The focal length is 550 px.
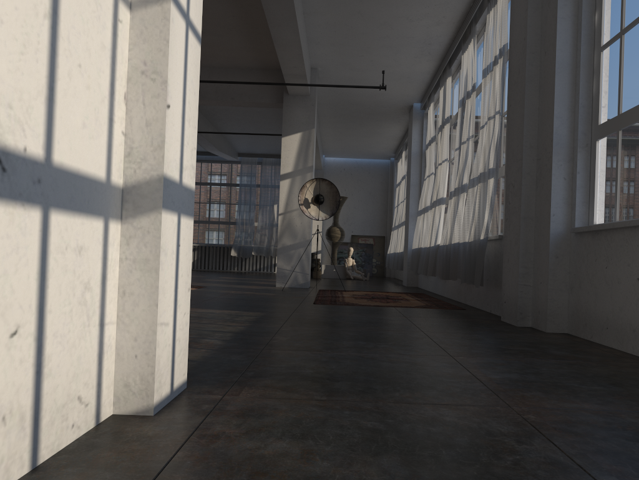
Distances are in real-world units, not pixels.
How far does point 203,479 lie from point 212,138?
14.3m

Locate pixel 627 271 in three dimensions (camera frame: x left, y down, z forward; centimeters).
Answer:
(-189, 13, 366)

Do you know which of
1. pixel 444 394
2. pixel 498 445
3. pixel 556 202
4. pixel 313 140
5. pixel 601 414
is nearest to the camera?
pixel 498 445

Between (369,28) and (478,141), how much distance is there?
104 inches

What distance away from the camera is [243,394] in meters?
2.15

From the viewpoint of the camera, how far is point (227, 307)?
18.6 feet

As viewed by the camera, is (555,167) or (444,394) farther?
(555,167)

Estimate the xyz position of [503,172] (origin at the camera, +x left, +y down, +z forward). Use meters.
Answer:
(-1.83, -0.91, 6.30)

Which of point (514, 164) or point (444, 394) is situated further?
point (514, 164)

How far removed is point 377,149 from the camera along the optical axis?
17.1m

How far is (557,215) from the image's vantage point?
4583 mm

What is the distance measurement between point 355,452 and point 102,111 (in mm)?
1250

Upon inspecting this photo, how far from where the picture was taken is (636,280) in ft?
11.6

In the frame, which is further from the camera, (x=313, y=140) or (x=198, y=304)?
(x=313, y=140)

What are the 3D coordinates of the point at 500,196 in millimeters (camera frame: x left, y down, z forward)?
(-1824, -644, 6418)

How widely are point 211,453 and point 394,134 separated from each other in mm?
14035

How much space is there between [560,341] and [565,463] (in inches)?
106

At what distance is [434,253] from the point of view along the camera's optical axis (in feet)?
29.5

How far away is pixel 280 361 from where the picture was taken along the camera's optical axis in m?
2.86

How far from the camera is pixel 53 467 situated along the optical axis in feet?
4.49

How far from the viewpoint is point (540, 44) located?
4971 millimetres

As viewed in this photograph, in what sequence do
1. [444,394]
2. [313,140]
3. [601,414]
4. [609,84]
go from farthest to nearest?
[313,140] > [609,84] > [444,394] > [601,414]

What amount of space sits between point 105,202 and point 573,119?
403cm
